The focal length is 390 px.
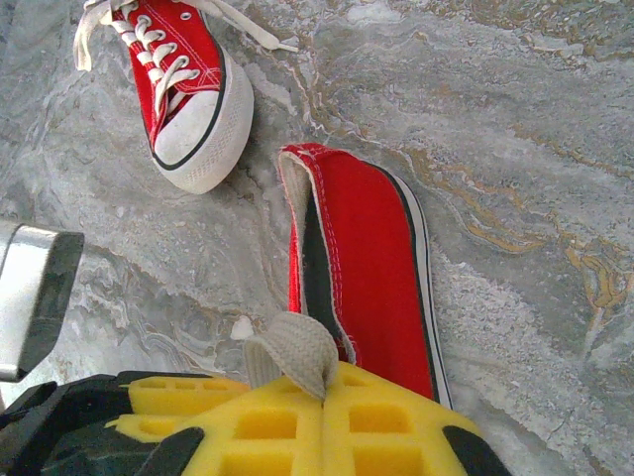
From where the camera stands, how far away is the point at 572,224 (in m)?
0.172

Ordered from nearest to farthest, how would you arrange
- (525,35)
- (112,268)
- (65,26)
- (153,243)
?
(525,35) < (153,243) < (112,268) < (65,26)

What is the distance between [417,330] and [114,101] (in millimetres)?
371

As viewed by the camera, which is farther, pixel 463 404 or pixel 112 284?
pixel 112 284

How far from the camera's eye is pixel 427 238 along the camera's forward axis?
19.8 cm

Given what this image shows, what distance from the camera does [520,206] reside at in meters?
0.184

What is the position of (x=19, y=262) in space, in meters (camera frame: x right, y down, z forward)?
(-0.084, 0.007, 0.107)

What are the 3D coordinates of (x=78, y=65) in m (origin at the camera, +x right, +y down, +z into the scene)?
(-0.182, -0.131, 0.291)

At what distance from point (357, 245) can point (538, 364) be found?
9.6 centimetres

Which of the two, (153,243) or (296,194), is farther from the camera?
(153,243)

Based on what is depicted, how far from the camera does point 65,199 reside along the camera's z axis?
0.400m

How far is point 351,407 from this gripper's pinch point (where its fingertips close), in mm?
23

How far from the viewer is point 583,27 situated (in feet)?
0.598

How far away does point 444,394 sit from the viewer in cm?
17.3

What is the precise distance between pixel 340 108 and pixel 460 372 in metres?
0.167

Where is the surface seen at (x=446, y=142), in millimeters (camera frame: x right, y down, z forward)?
(69, -52, 207)

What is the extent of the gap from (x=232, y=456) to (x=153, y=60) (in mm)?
287

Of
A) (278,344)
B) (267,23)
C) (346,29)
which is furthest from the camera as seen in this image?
(267,23)

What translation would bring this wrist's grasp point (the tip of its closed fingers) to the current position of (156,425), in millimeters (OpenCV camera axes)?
(-53, 24, 28)

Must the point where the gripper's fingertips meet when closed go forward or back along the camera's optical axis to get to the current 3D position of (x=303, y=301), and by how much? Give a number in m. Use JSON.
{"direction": "forward", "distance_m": 0.074}

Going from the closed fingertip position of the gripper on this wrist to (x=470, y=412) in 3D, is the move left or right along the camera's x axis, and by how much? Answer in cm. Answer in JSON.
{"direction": "right", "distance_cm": 7.0}

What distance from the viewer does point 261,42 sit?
28.3 cm

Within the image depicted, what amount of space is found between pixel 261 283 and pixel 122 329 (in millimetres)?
148

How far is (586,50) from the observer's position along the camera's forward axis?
0.590ft

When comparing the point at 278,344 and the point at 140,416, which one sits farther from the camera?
the point at 140,416

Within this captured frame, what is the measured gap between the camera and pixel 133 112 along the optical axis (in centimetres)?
36.2

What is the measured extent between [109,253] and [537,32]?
0.355 metres
